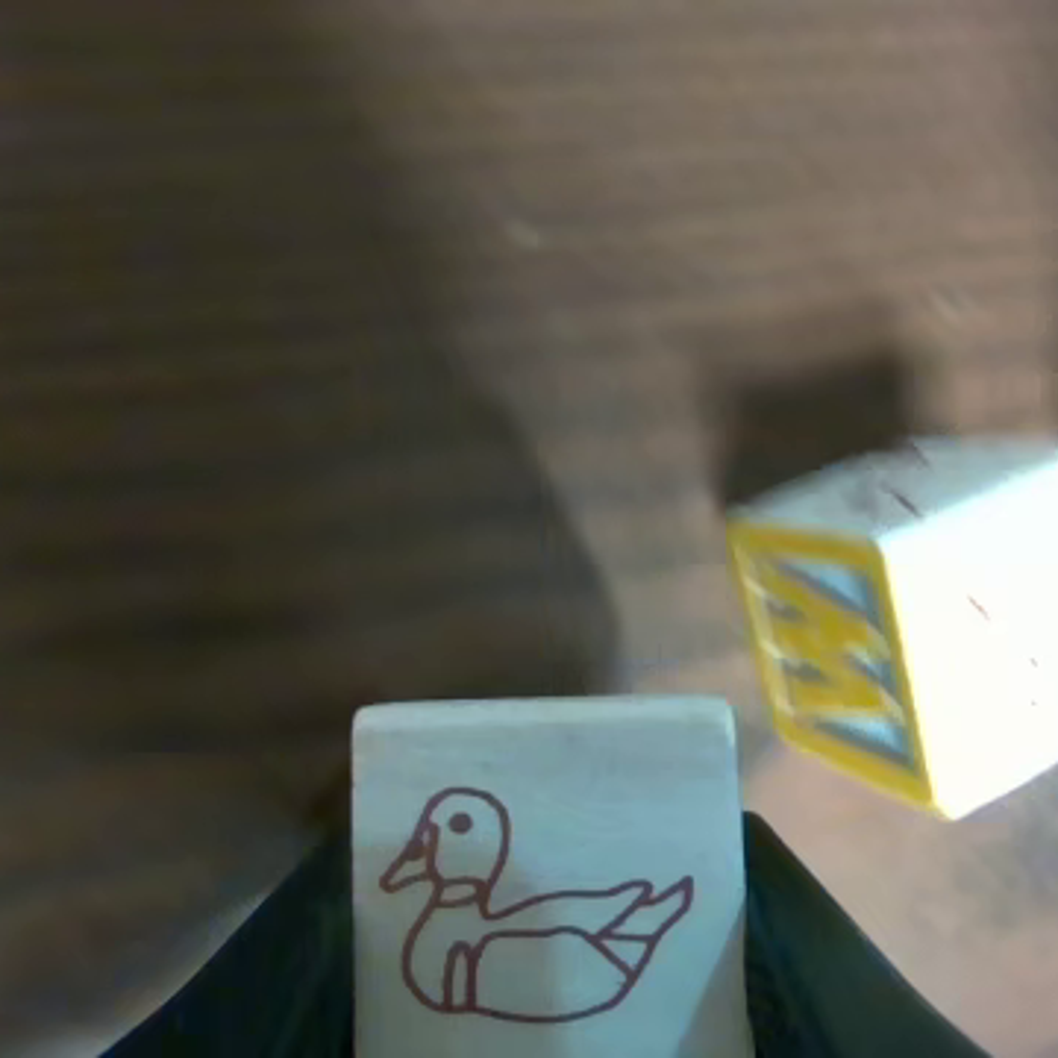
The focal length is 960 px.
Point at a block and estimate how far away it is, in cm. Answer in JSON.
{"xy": [548, 806], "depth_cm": 7.7}
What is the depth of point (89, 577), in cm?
9.0
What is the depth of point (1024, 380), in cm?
13.3
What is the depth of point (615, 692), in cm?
11.3
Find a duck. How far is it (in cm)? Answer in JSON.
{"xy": [533, 959], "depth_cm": 7.4}
